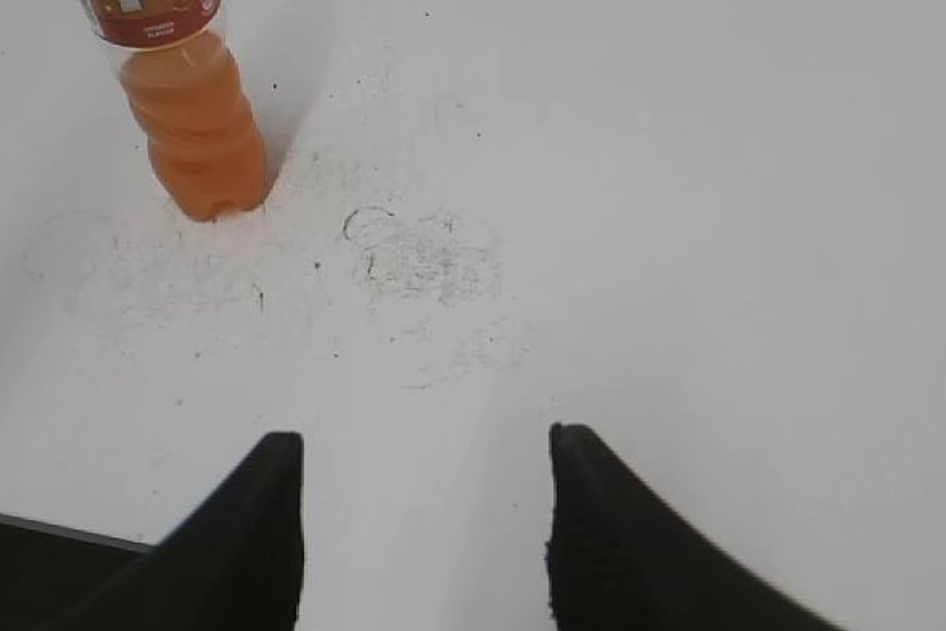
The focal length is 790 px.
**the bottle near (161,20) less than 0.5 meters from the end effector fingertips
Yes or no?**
yes

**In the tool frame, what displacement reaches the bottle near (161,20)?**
0.100 meters left, 0.054 meters up and 0.240 meters forward

